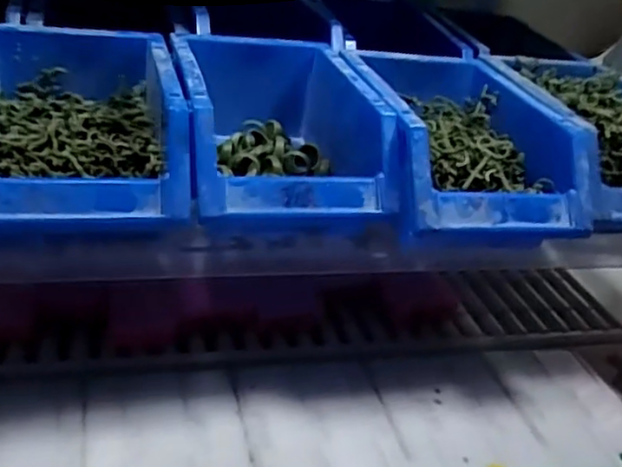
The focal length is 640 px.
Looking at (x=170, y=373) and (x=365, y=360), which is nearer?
(x=170, y=373)

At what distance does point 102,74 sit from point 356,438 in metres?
0.30

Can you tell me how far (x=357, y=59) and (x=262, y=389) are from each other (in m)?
0.24

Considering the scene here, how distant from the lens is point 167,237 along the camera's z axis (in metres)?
0.37

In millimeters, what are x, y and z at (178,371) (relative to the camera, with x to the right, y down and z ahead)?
(-89, 93, 428)

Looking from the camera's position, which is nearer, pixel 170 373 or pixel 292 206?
pixel 292 206

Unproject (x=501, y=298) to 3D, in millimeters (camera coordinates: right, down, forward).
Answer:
(168, 57, 575)

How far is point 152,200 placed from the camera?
0.34m

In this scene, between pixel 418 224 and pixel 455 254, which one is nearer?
pixel 418 224

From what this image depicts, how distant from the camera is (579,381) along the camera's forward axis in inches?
19.17

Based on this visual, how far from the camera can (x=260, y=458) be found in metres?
0.38

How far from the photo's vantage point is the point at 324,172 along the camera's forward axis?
447 millimetres

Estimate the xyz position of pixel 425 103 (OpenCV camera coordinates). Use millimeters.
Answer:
(88, -100, 501)

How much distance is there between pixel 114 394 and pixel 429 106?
307 mm

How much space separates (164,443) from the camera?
14.74 inches

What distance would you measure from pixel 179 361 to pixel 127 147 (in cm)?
15.2

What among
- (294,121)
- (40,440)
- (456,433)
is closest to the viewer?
(40,440)

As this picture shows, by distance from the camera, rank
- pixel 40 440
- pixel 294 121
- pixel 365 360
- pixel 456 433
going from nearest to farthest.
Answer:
pixel 40 440, pixel 456 433, pixel 365 360, pixel 294 121

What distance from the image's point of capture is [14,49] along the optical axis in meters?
0.42

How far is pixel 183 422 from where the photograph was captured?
1.282 ft

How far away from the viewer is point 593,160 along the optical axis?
0.42 meters

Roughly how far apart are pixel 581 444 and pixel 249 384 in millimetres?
221

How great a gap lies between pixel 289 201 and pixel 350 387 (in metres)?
0.15
